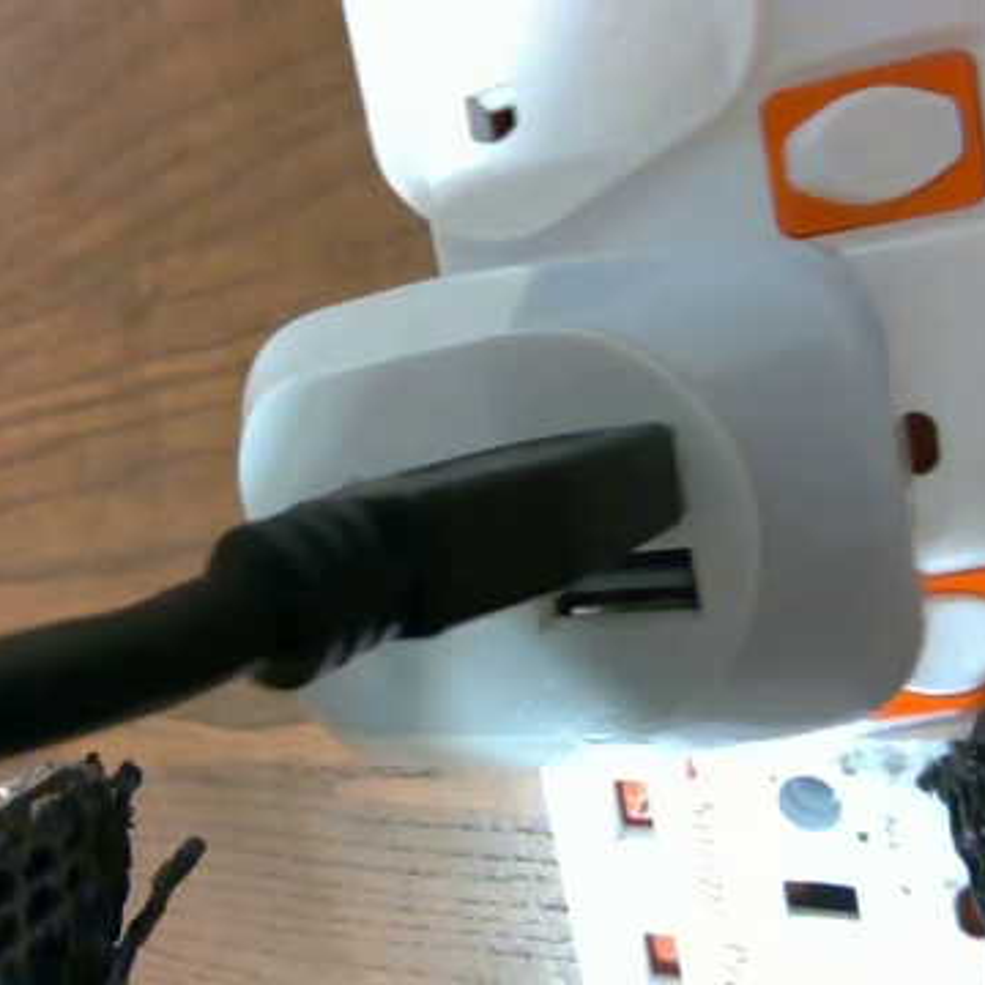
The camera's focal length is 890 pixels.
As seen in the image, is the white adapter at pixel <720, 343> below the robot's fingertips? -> No
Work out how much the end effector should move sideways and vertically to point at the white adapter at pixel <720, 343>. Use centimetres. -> Right 1.7 cm, then up 5.2 cm
